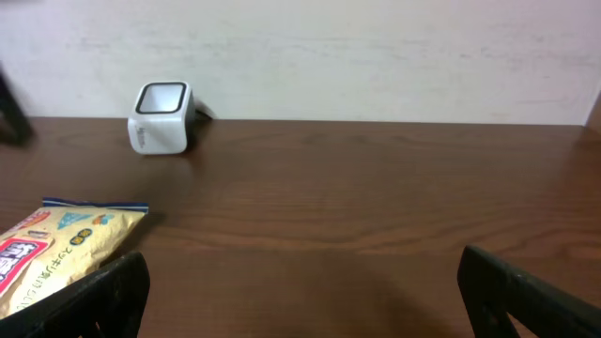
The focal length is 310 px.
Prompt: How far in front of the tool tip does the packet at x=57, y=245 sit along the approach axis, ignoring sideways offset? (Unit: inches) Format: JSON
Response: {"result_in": 5.7}

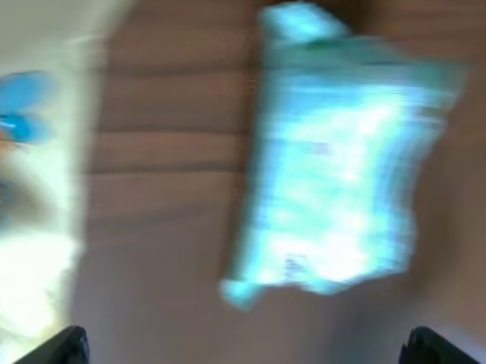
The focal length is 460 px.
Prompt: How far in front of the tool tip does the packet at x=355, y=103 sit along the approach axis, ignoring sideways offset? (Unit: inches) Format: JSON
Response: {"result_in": 3.1}

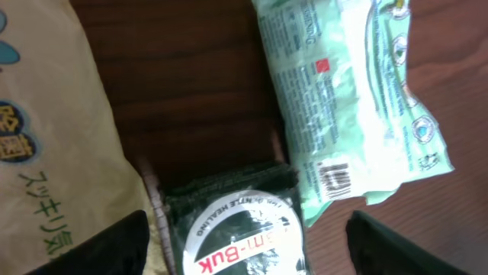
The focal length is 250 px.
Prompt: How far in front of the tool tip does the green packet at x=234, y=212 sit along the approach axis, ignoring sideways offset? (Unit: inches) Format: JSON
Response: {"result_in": 0.4}

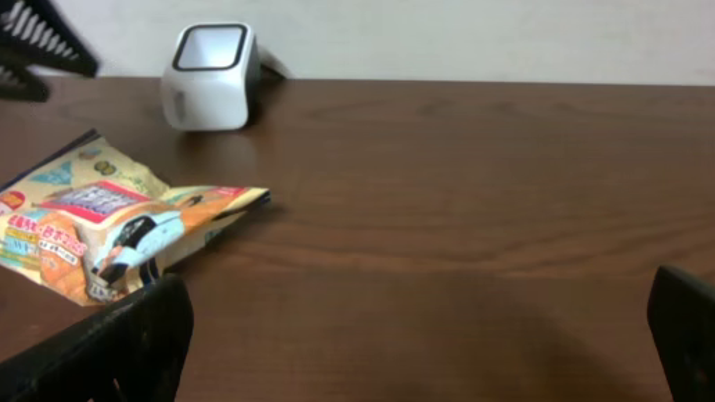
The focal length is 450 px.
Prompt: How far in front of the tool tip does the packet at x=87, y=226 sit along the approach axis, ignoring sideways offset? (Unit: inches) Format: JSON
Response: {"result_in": 6.7}

